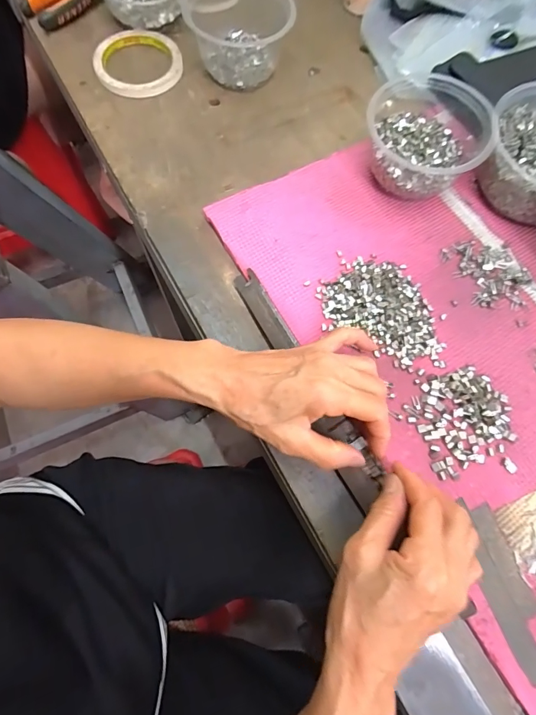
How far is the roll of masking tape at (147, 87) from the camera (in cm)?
45.6
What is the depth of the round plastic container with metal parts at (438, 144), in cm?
38.5
